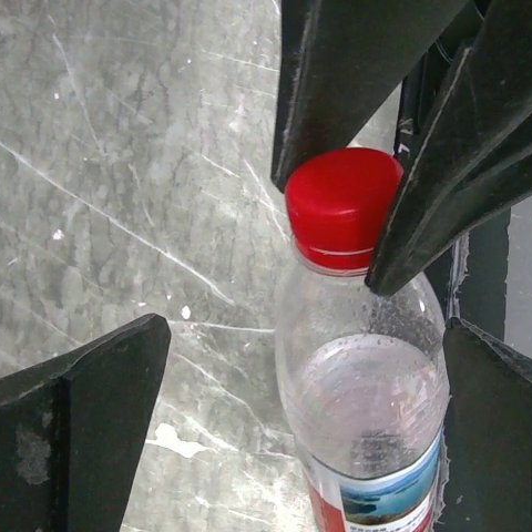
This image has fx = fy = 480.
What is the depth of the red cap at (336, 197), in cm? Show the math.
True span ≈ 3.2 cm
Opposite edges: (313, 262), (355, 148)
Apparent span = sqrt((355 - 313)^2 + (262 - 148)^2) = 121 px
Depth = focal length * true span / apparent span = 480 * 3.2 / 121 = 12.7 cm
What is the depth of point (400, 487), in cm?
17.9
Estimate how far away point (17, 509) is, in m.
0.077
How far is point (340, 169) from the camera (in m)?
0.122
